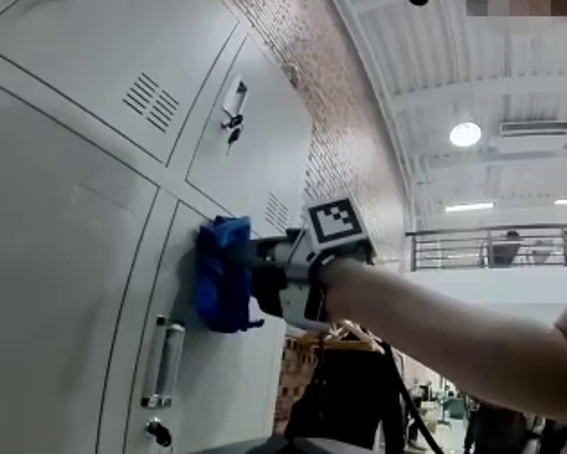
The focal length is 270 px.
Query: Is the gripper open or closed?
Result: The gripper appears to be closed on a piece of blue fabric.
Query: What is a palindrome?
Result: A palindrome is a word or phrase that reads the same forwards and backwards.
Query: Check whether the distance from the camera to pixel column 387, row 89 is below 6 m.
Result: Yes.
Query: Tell me if the cloth near column 225, row 274 is nearer to the camera than 0.2 m.
Result: No.
Query: is the camera less than 0.3 m away from pixel column 40, row 271
Result: Yes.
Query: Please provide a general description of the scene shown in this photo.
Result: A person's outstretched arm, fitted with a gripper device, presses a blue cloth against a bank of light grey metal lockers. The view is tilted, and a brick wall rises beyond the lockers. In the background are a white ceiling with lights, an upper level with a railing, and some dark clothing.
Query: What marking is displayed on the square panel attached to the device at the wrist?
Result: A black-and-white fiducial marker pattern
Query: What's the depth of pixel column 461, row 112 in this frame in meters? Leave out the unit.
Result: 4.09
